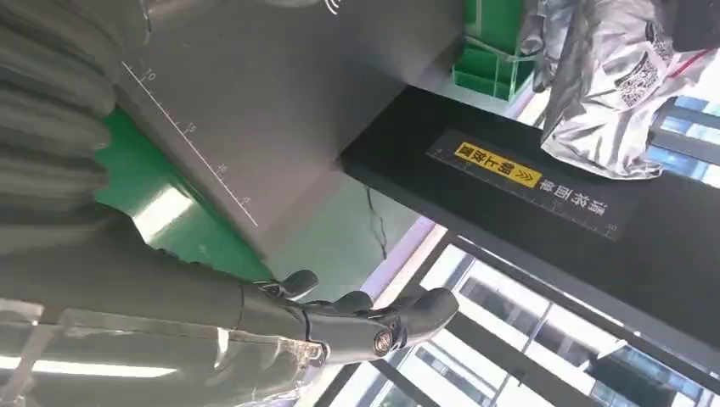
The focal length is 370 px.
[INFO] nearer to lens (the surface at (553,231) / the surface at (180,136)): the surface at (180,136)
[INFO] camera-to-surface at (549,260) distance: 315 mm
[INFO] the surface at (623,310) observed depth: 287 mm
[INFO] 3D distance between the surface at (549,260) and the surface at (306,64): 276 mm
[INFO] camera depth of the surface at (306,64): 332 mm
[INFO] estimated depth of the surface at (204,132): 292 mm
